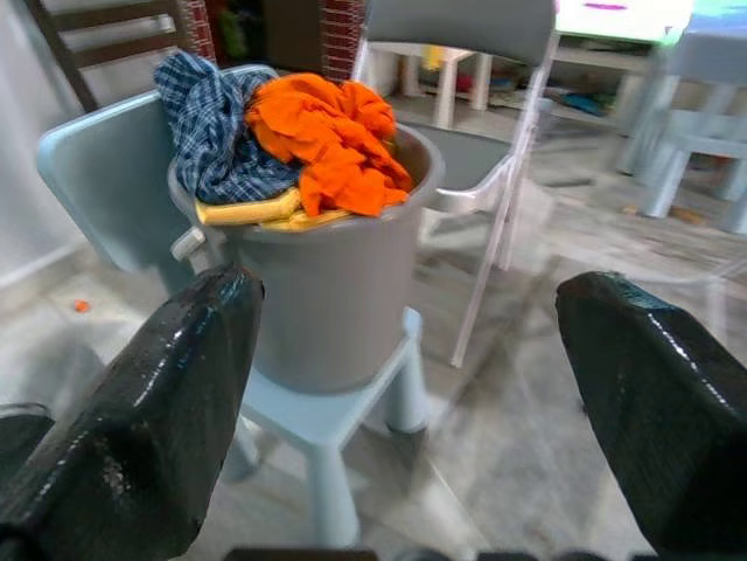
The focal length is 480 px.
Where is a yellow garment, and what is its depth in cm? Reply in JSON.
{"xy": [242, 213], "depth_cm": 45.7}
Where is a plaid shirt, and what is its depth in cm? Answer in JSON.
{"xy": [224, 166], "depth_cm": 50.8}
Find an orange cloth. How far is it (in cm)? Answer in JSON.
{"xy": [305, 117], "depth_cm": 51.4}
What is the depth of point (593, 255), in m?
1.496
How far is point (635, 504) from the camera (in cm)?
7.5
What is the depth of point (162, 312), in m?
0.074
